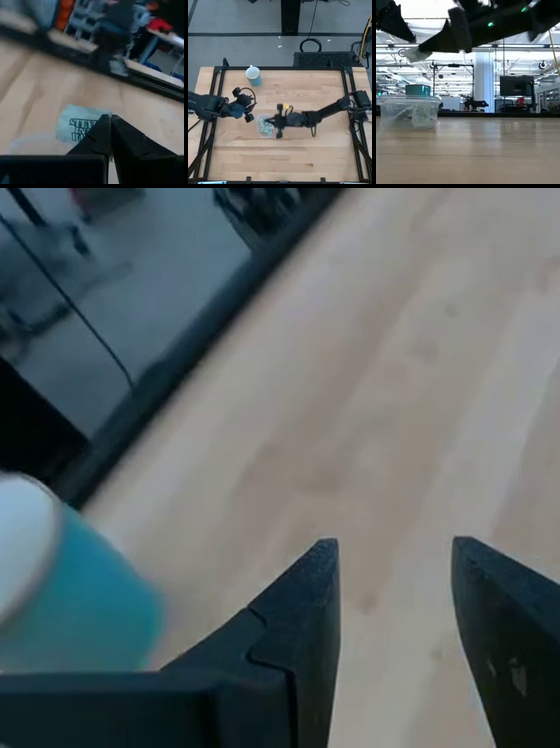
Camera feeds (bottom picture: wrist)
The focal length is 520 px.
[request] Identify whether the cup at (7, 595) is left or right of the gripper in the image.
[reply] left
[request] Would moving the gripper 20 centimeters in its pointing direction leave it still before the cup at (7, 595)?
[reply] No
